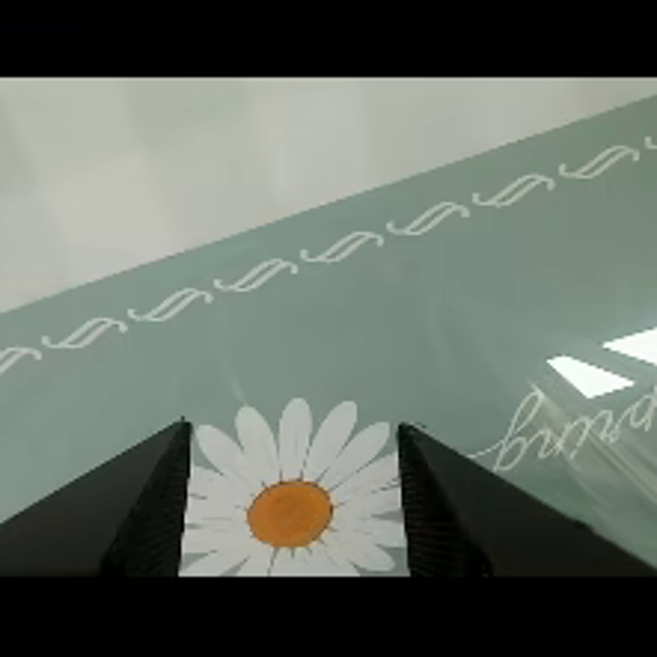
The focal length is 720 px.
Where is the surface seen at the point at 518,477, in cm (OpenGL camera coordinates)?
(8.7, -6.8, -32.7)

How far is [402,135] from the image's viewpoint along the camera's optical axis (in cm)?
26.2

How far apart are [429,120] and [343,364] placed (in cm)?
10.0

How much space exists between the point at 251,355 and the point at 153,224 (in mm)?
64

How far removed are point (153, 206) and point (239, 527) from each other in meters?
0.15

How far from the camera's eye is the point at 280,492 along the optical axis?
1.021ft

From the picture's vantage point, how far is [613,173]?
28.0 centimetres

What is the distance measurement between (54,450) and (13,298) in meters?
0.07

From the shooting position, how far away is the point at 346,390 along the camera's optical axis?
29.8cm

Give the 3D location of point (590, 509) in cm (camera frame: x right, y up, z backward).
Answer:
(12.4, -8.6, -34.1)

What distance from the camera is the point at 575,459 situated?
1.074ft

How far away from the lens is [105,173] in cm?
25.1

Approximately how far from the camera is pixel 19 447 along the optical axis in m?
0.28

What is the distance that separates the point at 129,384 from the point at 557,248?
0.587 feet

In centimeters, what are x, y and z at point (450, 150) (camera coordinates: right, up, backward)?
(4.5, 6.6, -26.7)

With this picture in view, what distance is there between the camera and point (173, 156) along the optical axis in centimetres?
25.2

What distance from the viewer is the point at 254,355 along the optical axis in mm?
285

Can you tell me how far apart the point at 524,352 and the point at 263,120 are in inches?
5.66
